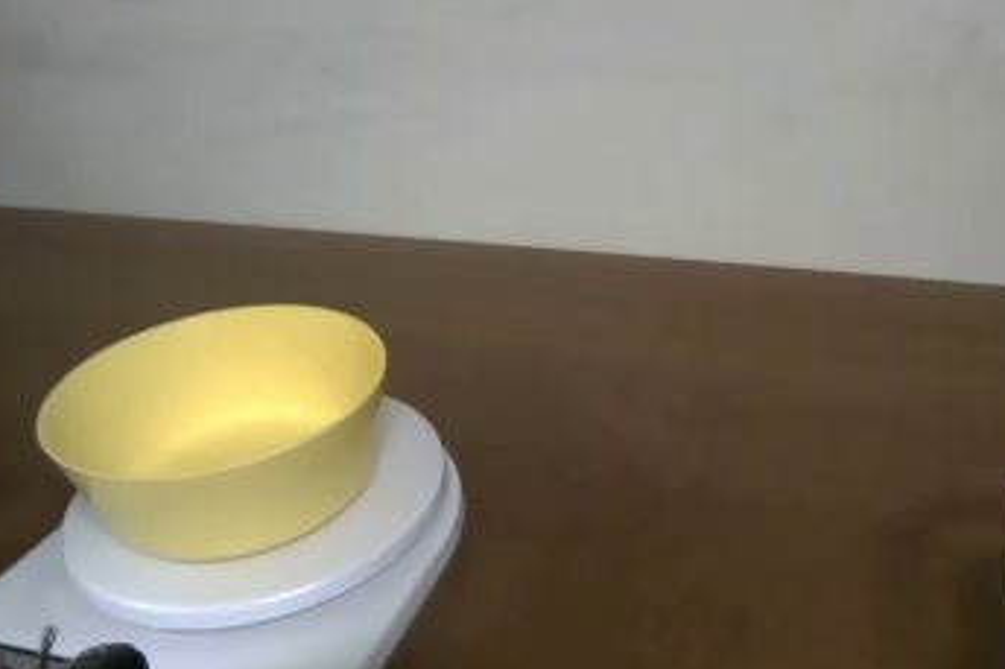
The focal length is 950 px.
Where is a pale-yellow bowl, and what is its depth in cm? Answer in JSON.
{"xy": [205, 427], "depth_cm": 38.8}
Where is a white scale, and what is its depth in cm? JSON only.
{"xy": [279, 623], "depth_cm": 31.8}
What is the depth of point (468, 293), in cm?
60.8
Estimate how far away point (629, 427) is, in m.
0.465
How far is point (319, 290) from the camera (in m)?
0.620
